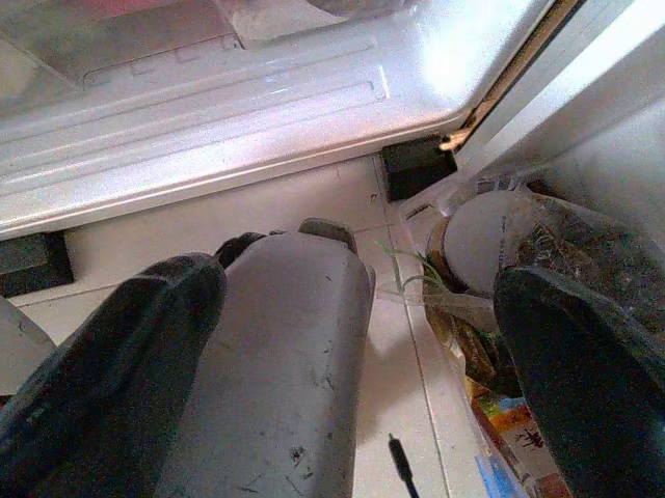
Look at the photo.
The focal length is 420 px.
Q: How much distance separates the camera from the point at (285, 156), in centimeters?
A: 46.9
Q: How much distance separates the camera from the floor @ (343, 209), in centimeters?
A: 53.2
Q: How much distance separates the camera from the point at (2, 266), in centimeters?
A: 52.2
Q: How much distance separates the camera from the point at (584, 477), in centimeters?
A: 7.2
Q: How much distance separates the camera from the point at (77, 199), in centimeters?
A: 46.1
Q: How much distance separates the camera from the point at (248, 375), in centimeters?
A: 10.9
